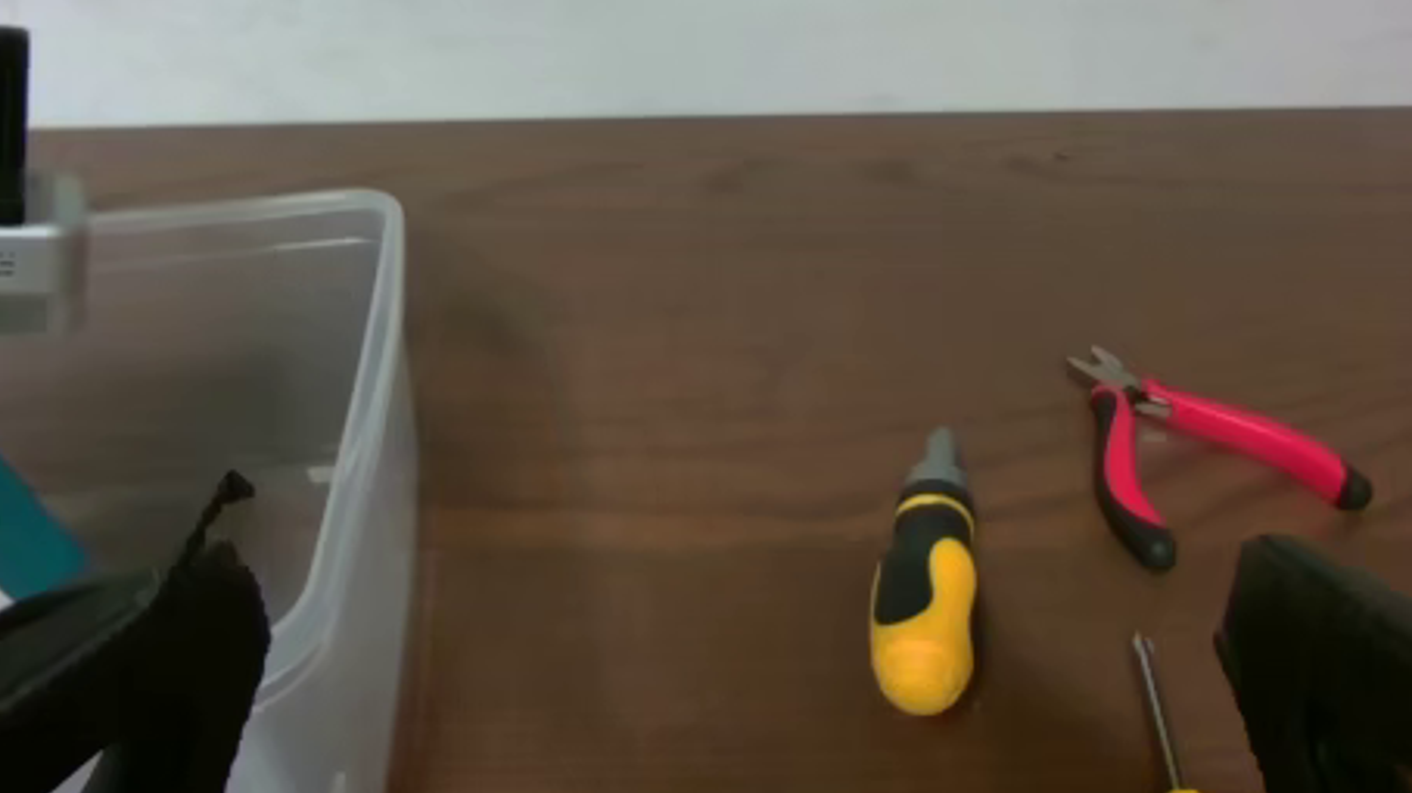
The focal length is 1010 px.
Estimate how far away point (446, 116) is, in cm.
61.0
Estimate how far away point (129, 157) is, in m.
0.576
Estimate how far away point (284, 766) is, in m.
0.189
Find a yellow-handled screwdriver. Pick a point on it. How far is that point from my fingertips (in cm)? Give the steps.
Where the fingertips would meet: pixel (732, 621), depth ≈ 9.5 cm
Yellow-handled screwdriver: pixel (925, 576), depth ≈ 27.3 cm
Forward = object depth - fingertip depth = 27.3 - 9.5 = 17.8 cm
Right of the fingertips ≈ 5.2 cm
Down from the fingertips ≈ 5.4 cm
Distance = √(forward² + right² + down²) = √(17.8² + 5.2² + 5.4²) = 19.3 cm
